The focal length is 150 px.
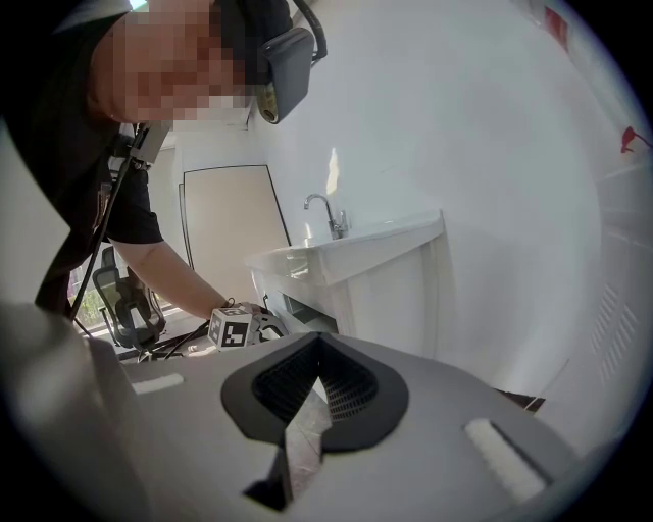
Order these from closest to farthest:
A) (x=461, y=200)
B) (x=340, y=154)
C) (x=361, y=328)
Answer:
(x=361, y=328)
(x=461, y=200)
(x=340, y=154)

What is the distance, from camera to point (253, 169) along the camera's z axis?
144.3 cm

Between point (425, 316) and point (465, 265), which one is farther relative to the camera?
point (425, 316)

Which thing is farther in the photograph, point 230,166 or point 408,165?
point 230,166

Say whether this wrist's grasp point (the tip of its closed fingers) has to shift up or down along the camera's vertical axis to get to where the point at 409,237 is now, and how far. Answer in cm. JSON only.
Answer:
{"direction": "up", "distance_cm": 9.6}

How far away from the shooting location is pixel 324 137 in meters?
0.75

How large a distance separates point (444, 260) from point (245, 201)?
1591 mm

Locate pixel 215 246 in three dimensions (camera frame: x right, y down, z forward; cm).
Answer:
(-94.3, -10.2, 114.9)

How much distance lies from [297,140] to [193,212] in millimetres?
1077

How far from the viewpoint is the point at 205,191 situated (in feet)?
3.80

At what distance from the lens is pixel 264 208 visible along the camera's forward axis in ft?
4.70

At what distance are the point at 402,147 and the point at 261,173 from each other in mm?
1504

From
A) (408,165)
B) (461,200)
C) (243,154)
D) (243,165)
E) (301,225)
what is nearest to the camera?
(461,200)

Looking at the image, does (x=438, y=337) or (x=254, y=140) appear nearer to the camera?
(x=438, y=337)

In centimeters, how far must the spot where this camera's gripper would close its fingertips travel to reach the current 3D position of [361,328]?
16.7

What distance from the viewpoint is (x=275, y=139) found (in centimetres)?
122.0

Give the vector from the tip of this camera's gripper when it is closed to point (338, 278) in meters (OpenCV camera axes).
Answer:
(0.022, -0.028, 0.075)

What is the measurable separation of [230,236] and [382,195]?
125.5 centimetres

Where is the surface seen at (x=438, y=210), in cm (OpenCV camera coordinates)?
(37.6, -16.0, 43.6)

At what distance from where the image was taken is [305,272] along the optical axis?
19.8 cm

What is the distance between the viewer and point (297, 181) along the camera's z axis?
1111 mm

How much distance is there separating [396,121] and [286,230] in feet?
4.20

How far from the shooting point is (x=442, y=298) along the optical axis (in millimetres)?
486

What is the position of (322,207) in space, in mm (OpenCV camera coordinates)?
(-20, -323, 947)

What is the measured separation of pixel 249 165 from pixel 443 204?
1787mm

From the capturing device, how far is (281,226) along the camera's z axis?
1484mm

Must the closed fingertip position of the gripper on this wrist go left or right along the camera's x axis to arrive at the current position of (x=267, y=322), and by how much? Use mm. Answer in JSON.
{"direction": "left", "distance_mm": 132}
